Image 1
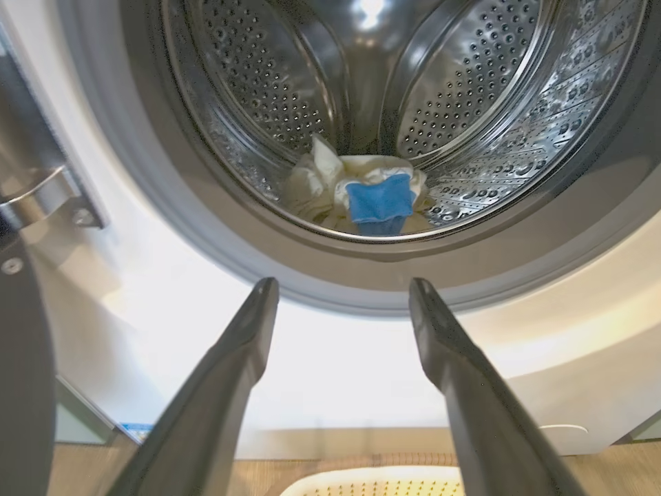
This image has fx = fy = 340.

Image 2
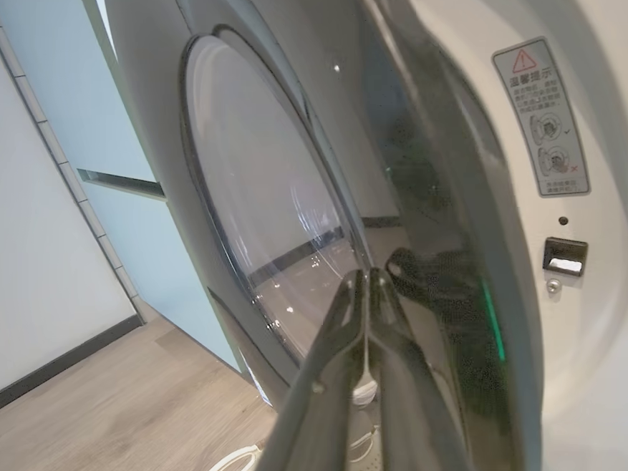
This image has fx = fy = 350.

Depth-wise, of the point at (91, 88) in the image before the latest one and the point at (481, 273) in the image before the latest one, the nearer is the point at (91, 88) in the image before the latest one.
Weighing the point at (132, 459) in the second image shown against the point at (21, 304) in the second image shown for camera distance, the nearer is the point at (132, 459) in the second image shown.
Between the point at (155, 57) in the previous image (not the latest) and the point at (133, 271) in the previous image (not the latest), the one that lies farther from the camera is the point at (133, 271) in the previous image (not the latest).
